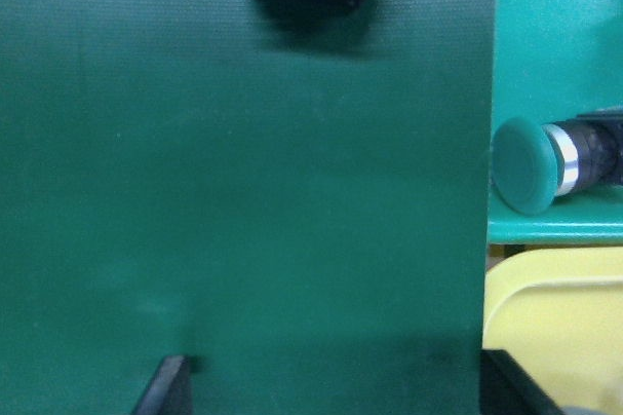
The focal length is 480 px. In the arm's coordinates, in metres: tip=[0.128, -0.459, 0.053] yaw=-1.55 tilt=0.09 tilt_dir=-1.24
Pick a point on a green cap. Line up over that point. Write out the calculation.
Green cap: at (526, 173)
Where the gripper would land: (331, 363)
Error right in the image ≈ 0.079 m
Error up in the image ≈ 0.060 m
Image right, in the arm's axes = (cos(yaw), sin(yaw)) = (cos(-1.55), sin(-1.55)) = (0.021, -1.000)
Image up, in the arm's axes = (-sin(yaw), cos(yaw)) = (1.000, 0.021)
Move = error right × image right + error up × image up = 0.079 × (0.021, -1.000) + 0.060 × (1.000, 0.021) = (0.062, -0.078) m
Target = tip + move = (0.128, -0.459) + (0.062, -0.078) = (0.190, -0.537) m
Distance to move = √(0.062² + (-0.078)²) = 0.100 m
Lined up before the move (within 0.02 m)? 0.100 ≥ 0.02, so no
